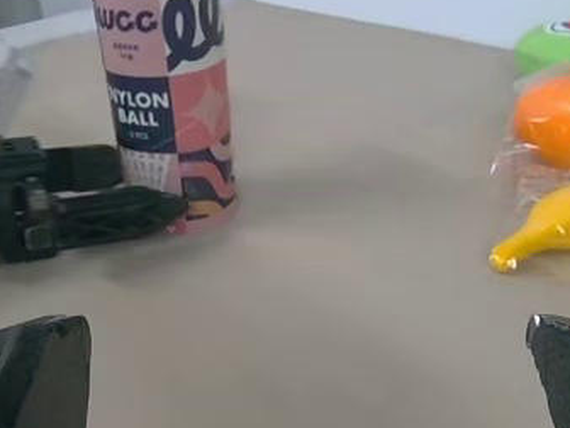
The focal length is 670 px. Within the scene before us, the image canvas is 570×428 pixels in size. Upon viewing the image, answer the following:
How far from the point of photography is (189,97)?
0.36 metres

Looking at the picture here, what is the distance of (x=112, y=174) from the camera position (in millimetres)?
378

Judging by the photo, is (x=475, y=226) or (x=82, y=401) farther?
(x=475, y=226)

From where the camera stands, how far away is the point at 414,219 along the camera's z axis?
38.2cm

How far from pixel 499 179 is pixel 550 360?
1.109 feet

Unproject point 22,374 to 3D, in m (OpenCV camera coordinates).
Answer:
(-0.029, 0.018, 0.070)

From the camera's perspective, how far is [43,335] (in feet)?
0.26

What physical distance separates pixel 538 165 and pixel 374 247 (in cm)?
14.4

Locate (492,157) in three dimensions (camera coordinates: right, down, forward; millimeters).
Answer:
(136, -36, 448)

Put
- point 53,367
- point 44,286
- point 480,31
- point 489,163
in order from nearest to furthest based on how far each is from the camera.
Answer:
point 53,367, point 44,286, point 489,163, point 480,31

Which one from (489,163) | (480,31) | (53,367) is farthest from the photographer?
(480,31)

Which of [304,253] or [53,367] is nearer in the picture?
[53,367]

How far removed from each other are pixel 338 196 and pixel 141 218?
0.12m

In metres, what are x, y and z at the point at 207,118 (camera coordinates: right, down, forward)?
(-0.043, -0.052, 0.367)

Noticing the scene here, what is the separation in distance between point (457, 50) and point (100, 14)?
426 mm

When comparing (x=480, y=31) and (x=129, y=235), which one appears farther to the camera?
(x=480, y=31)

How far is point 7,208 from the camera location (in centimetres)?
32.4

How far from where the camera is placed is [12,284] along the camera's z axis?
33.1 centimetres

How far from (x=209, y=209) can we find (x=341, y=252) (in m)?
0.08

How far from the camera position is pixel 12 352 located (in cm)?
7.2

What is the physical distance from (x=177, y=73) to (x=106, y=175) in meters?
0.07

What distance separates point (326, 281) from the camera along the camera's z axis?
13.01 inches

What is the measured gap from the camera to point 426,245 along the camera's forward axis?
35.8 cm
